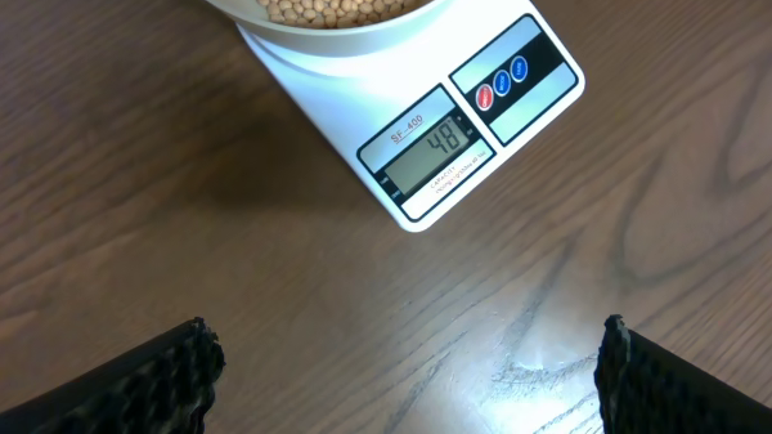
How far is the display seen at column 436, row 148 from my fingertips (cm)?
From the end effector fingertips to the display seen at column 436, row 148 it is 17.1 cm.
How far must the fingertips go to be at the scale seen at column 427, row 107 (cm)?
From the fingertips, the distance to the scale seen at column 427, row 107 comes to 18.1 cm.
